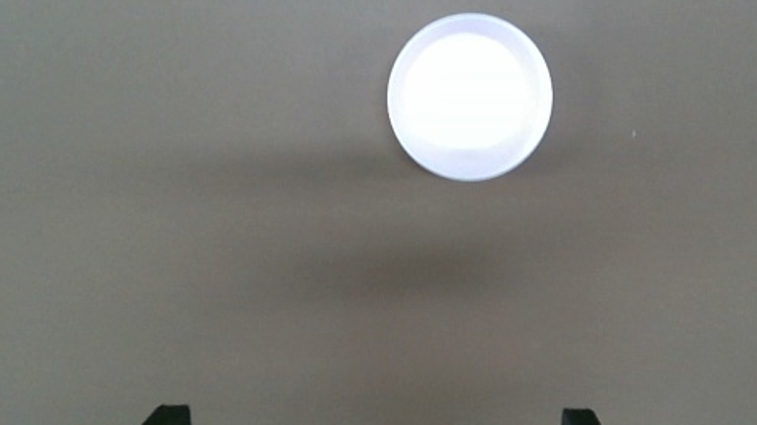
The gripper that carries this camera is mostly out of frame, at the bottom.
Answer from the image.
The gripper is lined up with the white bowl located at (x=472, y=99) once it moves 2.0 inches to the right and 3.9 inches up.
